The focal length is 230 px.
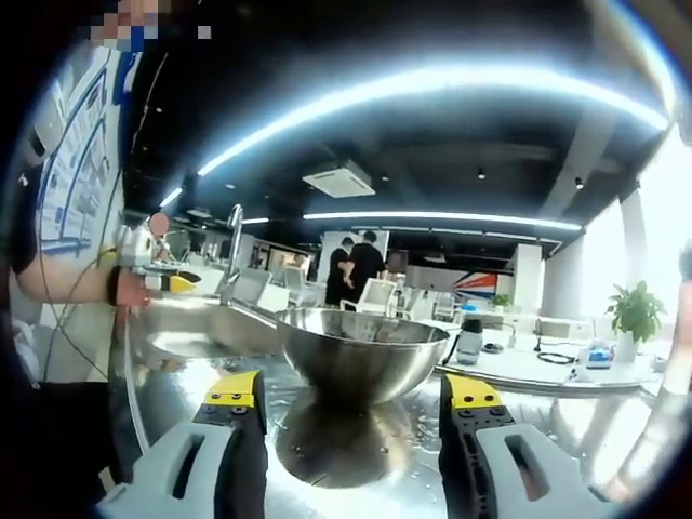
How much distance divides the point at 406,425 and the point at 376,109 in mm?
2532

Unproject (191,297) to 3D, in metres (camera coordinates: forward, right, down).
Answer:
(0.605, -0.540, 0.103)

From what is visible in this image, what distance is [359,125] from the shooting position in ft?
7.474

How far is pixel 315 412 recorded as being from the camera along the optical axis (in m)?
0.187

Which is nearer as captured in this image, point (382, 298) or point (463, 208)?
point (382, 298)

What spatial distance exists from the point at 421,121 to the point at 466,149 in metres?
0.682

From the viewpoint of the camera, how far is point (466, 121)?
1.811 meters

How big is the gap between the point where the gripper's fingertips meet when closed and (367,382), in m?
0.060

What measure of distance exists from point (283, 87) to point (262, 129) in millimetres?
790

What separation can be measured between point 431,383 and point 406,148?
2826 mm

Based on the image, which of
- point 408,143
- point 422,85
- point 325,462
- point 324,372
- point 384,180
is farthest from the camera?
point 384,180

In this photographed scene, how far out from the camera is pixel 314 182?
11.645 feet

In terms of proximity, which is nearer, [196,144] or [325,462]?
[325,462]

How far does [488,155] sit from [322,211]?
11.386 ft

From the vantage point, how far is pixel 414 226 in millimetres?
4558

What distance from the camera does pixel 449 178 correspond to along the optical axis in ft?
9.728

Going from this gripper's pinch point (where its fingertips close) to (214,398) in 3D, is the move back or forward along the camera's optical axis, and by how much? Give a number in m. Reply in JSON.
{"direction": "back", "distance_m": 0.061}

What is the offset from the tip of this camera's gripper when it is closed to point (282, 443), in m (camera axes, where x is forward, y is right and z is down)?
(0.002, -0.068, 0.080)

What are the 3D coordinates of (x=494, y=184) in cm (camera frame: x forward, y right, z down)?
(273.4, 199.4, -119.1)

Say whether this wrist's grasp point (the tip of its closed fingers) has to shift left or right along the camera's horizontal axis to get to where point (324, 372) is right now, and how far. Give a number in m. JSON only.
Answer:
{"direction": "left", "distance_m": 0.038}

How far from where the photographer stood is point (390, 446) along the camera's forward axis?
0.477 ft

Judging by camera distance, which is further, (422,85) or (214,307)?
(422,85)

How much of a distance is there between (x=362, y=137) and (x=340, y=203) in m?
2.103

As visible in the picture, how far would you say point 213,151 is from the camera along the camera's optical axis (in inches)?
109.34

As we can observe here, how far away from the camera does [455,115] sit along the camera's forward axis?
177.3cm

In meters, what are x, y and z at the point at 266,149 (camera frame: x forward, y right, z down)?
(2.860, -1.322, -1.712)

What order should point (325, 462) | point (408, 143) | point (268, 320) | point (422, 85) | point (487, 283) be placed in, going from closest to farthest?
point (325, 462), point (268, 320), point (422, 85), point (408, 143), point (487, 283)
